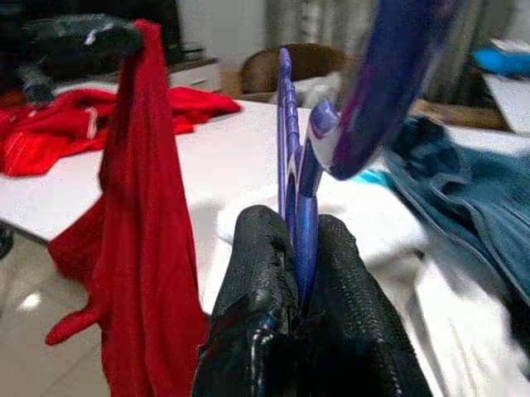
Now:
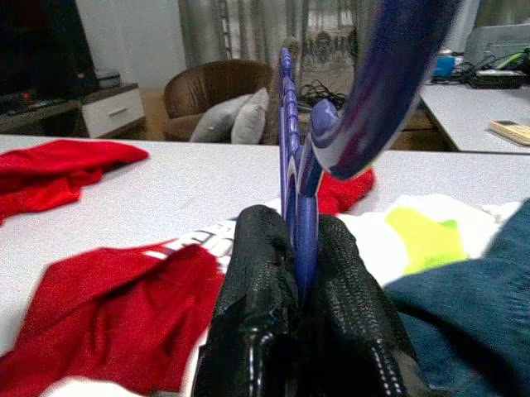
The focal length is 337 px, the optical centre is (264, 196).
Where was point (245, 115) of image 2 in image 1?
[317, 94]
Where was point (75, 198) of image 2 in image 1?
[192, 129]
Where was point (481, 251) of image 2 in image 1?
hidden
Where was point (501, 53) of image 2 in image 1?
out of view
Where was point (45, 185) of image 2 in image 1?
[172, 118]
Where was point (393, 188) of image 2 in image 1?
hidden
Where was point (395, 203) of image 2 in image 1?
hidden
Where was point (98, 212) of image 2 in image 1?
[209, 140]
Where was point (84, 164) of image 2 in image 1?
[199, 107]
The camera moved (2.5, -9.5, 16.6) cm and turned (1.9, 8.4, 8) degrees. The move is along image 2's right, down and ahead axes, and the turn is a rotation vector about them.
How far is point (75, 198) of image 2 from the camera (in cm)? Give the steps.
Same point in image 1: (192, 129)
Lens distortion: small
With the camera's turn undone = (192, 129) rotated by (-1.9, -8.4, -8) degrees = (131, 152)
Parallax in x = 131 − 75 = 56 px
Pixels from centre = 131 − 264 = -133 px
Depth = (focal length × move right − pixels from centre × move ahead) ÷ parallax = (337 × 2.5 − (-133) × 16.6) ÷ 56 = (842.5 − (-2207.8)) ÷ 56 = 3050.3 ÷ 56 = 54.5 cm
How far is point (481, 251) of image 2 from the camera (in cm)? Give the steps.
Same point in image 1: hidden, so can't triangulate
Estimated depth ≈ 30.8 cm
